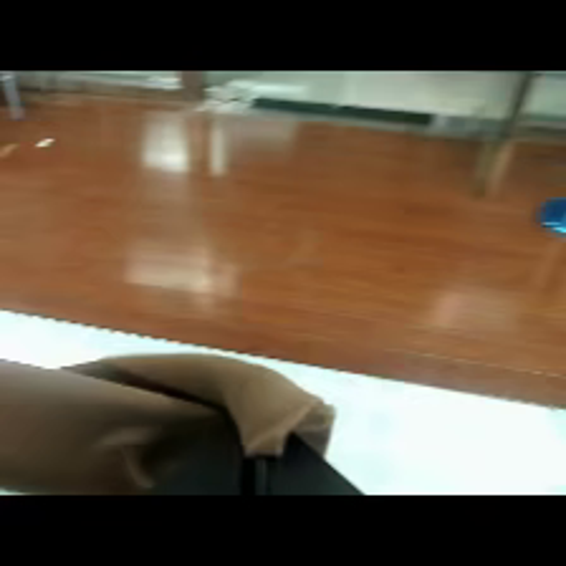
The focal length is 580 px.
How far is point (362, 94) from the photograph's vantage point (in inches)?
61.77

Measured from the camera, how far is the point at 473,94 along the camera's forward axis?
4.903ft

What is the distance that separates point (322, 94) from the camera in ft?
5.228
